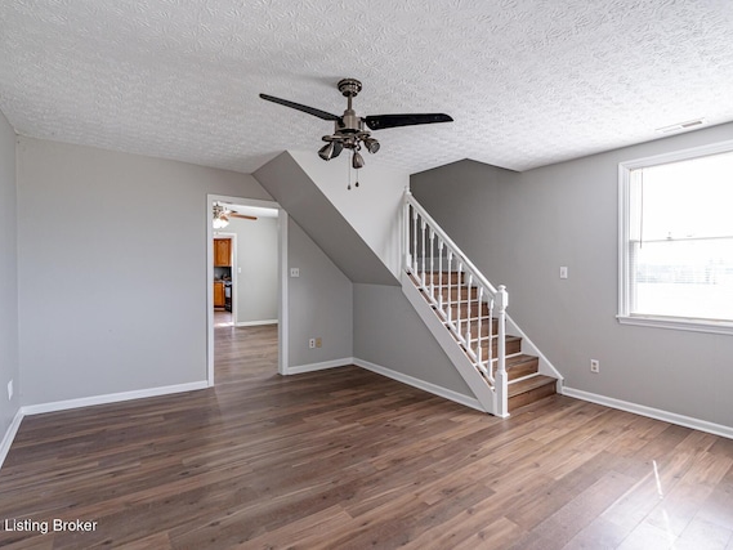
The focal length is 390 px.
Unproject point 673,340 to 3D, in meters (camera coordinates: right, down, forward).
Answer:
(2.52, 0.54, 3.24)

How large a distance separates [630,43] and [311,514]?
2.83 metres

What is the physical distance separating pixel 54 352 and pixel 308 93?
3.15m

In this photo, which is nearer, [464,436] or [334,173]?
[464,436]

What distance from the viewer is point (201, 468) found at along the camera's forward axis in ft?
8.19

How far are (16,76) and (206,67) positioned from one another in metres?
1.14

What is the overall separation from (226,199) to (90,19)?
8.52 feet

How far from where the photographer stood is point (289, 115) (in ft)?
9.19

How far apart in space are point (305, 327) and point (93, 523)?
10.1 ft

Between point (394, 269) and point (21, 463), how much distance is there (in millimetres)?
3355

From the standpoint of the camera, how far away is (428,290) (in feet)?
13.4

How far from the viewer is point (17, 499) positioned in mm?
2153

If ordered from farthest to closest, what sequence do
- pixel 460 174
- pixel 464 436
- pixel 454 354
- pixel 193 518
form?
pixel 460 174, pixel 454 354, pixel 464 436, pixel 193 518

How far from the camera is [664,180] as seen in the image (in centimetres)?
334

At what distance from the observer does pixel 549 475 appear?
2.42 meters

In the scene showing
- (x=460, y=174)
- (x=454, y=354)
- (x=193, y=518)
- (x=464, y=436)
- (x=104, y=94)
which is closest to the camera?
(x=193, y=518)

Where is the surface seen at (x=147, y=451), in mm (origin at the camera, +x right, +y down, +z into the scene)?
(-1523, 1227, 2721)

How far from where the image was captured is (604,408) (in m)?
3.55

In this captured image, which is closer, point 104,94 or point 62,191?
point 104,94

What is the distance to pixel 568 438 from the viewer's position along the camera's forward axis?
9.65ft

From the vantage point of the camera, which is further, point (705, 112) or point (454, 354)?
point (454, 354)

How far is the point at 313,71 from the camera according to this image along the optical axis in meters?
2.17

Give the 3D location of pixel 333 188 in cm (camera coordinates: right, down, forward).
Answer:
(-33, -84, 382)
